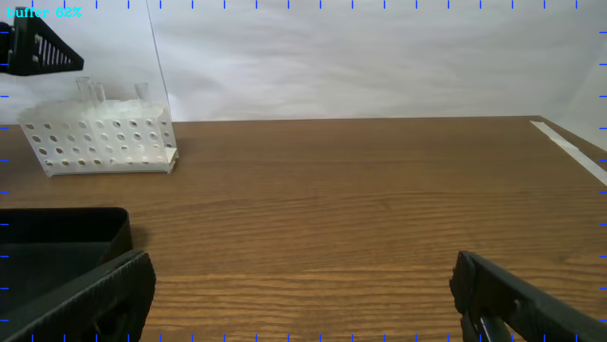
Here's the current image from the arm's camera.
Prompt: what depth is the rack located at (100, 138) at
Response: approximately 43.4cm

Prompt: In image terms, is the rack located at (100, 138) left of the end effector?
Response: yes

